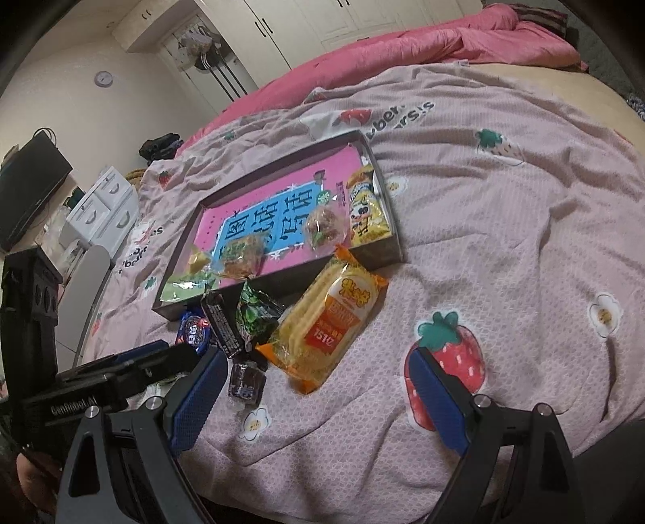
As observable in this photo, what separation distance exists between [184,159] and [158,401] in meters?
0.780

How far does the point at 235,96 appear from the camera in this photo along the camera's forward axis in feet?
8.017

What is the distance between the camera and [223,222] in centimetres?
36.7

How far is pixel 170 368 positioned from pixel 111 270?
4.717 ft

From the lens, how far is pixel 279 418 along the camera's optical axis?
16.2cm

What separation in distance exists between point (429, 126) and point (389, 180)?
0.372ft

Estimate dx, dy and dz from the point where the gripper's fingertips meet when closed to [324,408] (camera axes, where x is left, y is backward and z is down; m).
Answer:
(-0.002, -0.024, 0.050)

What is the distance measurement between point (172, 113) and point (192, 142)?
2.171 metres

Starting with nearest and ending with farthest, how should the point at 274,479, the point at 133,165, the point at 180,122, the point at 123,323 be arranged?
the point at 274,479, the point at 123,323, the point at 133,165, the point at 180,122

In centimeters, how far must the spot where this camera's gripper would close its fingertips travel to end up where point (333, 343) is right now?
3.8

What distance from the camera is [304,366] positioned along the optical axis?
0.521 feet

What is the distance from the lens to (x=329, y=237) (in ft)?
0.665

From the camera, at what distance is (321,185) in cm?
30.2

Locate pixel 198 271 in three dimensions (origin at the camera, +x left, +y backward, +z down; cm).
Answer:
(15.3, -28.6, -1.3)

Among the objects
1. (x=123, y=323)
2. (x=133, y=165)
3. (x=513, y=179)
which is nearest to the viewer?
(x=513, y=179)

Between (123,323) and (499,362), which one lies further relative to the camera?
(123,323)

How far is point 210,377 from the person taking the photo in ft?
0.299

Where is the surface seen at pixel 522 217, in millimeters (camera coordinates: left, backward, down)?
(-166, -147, -53)

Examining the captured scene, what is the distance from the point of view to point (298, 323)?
0.544 feet

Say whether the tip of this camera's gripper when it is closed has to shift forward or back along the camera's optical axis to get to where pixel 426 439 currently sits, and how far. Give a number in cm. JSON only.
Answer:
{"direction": "back", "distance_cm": 2.0}

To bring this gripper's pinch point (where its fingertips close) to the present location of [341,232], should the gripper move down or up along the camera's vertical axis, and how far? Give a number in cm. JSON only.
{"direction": "up", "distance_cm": 7.8}

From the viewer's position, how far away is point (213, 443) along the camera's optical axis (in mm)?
173

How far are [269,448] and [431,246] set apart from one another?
0.199 metres

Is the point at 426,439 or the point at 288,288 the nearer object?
the point at 426,439

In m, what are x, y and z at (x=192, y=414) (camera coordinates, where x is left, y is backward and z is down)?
(0.046, -0.072, 0.048)

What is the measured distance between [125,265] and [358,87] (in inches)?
26.97

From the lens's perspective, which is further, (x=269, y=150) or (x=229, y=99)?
(x=229, y=99)
